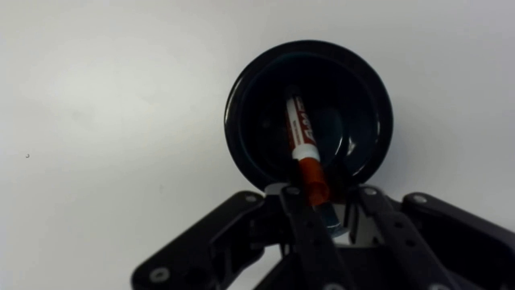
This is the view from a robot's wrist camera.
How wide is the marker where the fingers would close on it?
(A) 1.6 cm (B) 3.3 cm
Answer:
(A) 1.6 cm
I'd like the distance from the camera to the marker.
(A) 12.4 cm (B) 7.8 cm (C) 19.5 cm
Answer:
(C) 19.5 cm
